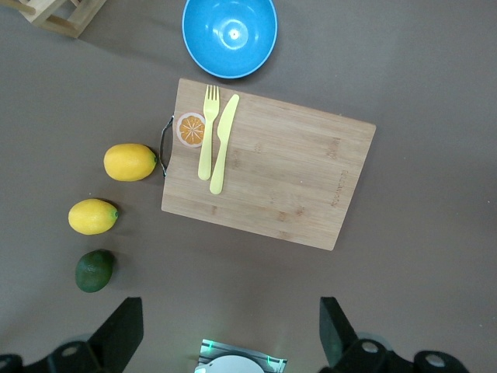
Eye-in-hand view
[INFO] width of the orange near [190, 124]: 4.6 cm
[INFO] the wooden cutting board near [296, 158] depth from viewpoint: 51.1 cm
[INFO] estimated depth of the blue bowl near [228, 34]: 46.0 cm
